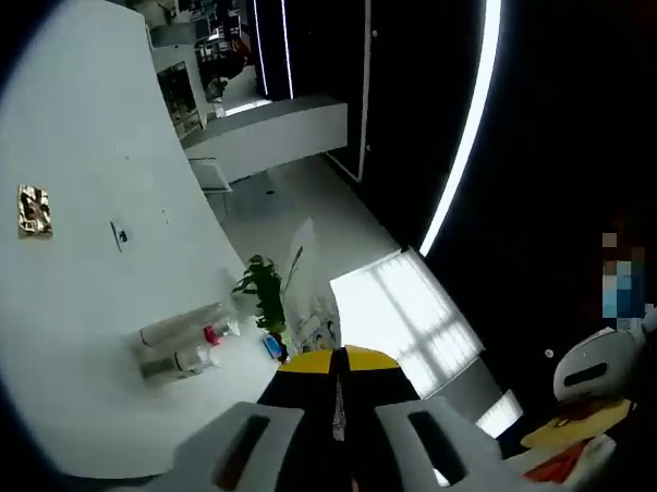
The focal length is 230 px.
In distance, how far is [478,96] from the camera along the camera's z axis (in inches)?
42.89

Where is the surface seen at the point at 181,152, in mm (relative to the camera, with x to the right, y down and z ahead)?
(-705, -440, 868)

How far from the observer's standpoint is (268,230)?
3.20m

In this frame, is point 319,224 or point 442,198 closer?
point 442,198

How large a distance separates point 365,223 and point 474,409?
292.3 cm

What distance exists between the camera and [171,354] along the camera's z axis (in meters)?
0.24

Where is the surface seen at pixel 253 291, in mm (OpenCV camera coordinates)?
(-350, 211, 1019)

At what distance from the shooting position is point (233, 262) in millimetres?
1376

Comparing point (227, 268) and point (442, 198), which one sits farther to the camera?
point (442, 198)

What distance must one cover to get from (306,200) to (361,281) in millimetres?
1541

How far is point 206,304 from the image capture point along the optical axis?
64.0 centimetres

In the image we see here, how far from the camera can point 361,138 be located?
3139 mm

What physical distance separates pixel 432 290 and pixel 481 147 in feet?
5.94

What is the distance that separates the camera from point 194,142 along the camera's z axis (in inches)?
90.10

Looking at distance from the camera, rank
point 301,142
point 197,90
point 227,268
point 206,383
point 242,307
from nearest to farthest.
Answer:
1. point 206,383
2. point 242,307
3. point 227,268
4. point 197,90
5. point 301,142

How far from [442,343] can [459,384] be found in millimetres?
563

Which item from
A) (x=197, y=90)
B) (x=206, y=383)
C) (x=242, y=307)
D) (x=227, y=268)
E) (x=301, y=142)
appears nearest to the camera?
(x=206, y=383)

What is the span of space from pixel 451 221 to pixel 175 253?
2.68 meters

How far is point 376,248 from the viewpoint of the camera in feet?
10.02

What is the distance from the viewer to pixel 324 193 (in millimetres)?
3641

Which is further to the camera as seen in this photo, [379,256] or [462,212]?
[379,256]

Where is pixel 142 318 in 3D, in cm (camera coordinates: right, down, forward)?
(-32.3, 12.7, 28.6)

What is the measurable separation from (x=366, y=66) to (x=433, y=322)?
3220 millimetres
